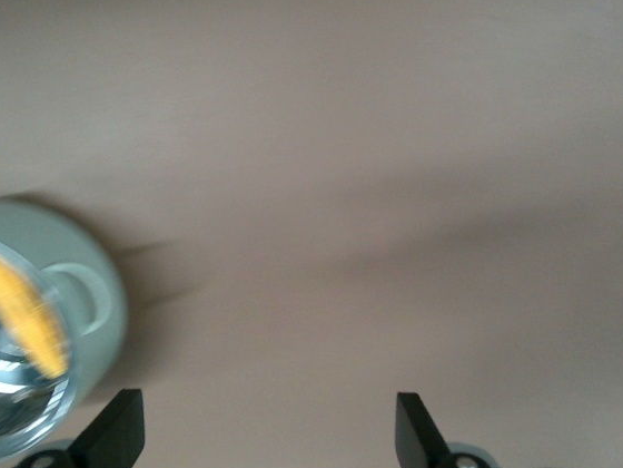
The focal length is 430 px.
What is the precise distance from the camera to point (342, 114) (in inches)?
18.94

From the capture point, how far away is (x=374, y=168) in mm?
494

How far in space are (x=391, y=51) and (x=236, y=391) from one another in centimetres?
44.4

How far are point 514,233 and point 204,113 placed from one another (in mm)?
386

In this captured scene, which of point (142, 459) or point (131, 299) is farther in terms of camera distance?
point (142, 459)

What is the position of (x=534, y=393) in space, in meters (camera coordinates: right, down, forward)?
(0.293, 0.210, 0.562)

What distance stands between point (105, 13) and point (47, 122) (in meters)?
0.13

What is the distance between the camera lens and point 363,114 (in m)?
0.48

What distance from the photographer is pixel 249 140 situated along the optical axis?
483mm

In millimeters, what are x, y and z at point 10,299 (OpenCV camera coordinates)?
(-311, 67, 432)

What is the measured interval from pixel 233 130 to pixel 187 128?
0.166ft

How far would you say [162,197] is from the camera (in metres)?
0.49

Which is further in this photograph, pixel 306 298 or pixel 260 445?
pixel 260 445

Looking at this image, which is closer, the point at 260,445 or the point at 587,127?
the point at 587,127

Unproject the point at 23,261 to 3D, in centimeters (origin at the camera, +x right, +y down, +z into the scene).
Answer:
(-26.2, 2.5, 38.2)

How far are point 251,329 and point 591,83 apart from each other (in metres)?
0.48

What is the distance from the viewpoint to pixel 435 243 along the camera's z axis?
1.688 feet

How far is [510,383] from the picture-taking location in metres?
0.56

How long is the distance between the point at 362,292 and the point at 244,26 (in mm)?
327

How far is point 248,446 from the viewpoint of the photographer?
1.839ft

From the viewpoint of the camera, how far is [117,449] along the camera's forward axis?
0.12m
